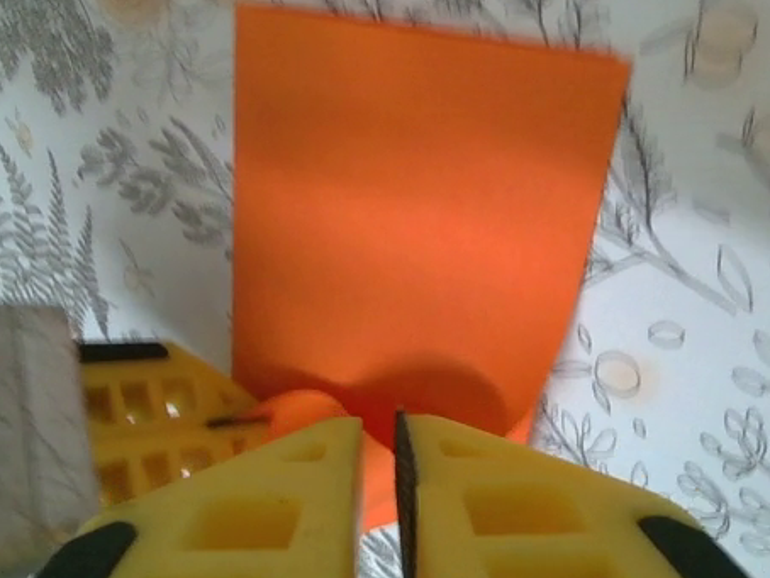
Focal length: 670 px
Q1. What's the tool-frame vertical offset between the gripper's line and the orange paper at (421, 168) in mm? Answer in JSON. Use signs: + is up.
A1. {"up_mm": 13}

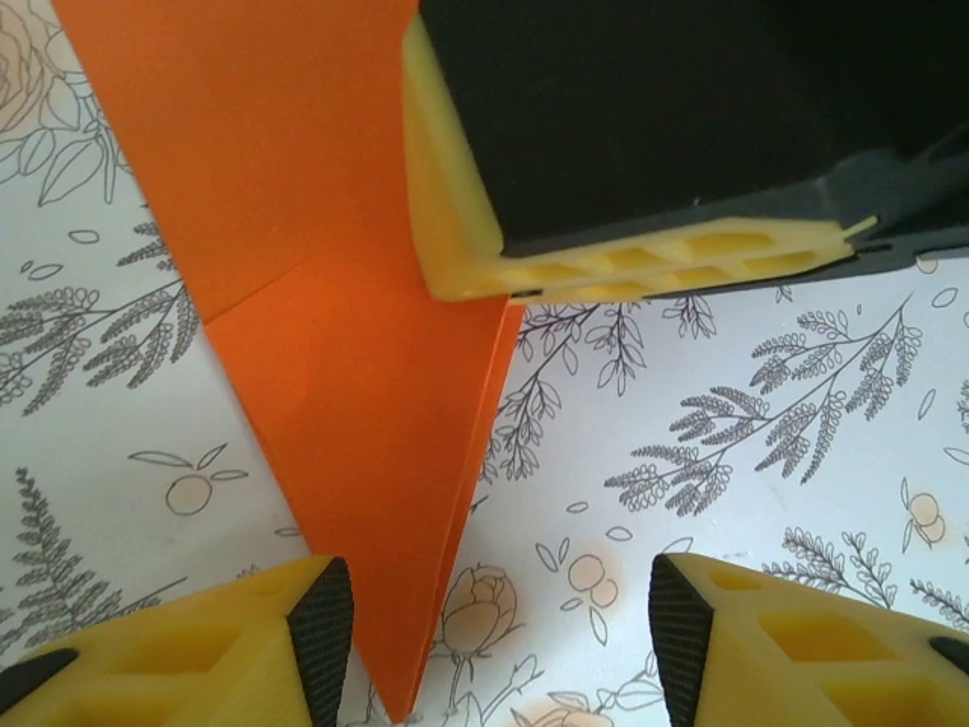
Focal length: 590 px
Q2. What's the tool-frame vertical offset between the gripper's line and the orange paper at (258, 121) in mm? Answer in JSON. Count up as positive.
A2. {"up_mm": 63}

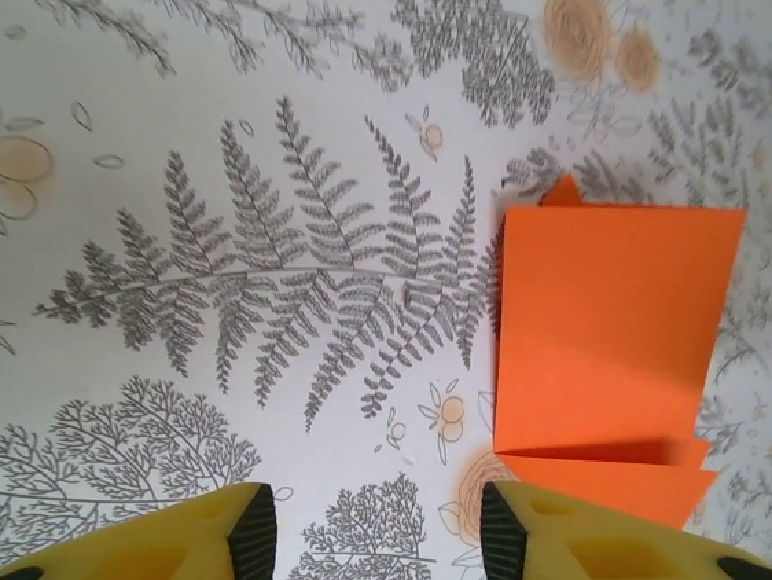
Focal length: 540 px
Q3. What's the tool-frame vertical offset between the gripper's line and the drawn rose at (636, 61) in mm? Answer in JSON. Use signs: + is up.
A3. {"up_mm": 68}

